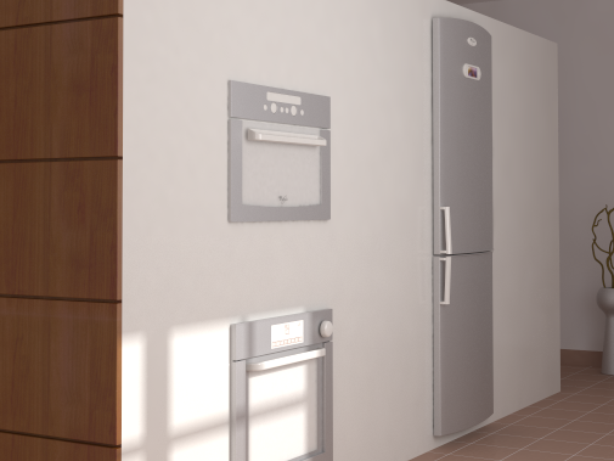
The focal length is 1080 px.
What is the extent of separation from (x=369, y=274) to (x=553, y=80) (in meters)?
2.39

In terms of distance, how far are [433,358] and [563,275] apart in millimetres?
2737

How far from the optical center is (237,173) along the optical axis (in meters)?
3.49

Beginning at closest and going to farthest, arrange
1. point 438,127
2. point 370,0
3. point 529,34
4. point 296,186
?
point 296,186 < point 370,0 < point 438,127 < point 529,34

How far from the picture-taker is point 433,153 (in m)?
4.72

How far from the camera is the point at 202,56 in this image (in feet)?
11.0

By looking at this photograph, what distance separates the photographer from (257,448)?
3.60m

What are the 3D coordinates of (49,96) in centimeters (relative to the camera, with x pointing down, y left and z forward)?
(-39, 75, 317)

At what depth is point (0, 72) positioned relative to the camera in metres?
3.28

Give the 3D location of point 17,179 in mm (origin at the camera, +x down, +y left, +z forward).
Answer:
(-153, 856, 3245)

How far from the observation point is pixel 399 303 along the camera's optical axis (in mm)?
4470

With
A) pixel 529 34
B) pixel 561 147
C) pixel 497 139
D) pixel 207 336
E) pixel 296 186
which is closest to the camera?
pixel 207 336

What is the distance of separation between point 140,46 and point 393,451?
212 centimetres

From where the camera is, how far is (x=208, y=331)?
134 inches

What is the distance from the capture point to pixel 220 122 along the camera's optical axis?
11.2ft

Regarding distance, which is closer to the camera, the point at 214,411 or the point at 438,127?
the point at 214,411

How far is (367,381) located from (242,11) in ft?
5.13

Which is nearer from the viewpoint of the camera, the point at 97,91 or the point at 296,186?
the point at 97,91

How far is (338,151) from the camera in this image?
4046mm

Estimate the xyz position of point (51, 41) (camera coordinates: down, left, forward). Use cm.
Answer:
(-55, 74, 316)

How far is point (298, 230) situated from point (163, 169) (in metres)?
0.75

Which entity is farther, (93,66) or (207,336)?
(207,336)

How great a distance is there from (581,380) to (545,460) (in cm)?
214
